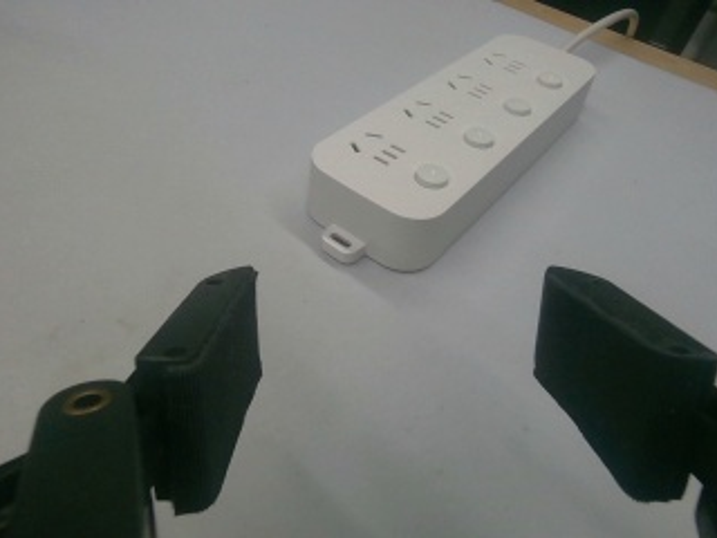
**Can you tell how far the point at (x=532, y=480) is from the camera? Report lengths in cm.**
About 15.9cm.

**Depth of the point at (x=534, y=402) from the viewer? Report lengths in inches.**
About 7.0in.

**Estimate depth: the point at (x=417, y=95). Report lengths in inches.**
About 10.0in.

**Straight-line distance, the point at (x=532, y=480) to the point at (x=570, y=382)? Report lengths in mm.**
About 86mm.

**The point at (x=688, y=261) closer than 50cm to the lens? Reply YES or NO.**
YES.

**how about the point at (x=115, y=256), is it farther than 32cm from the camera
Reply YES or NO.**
NO.

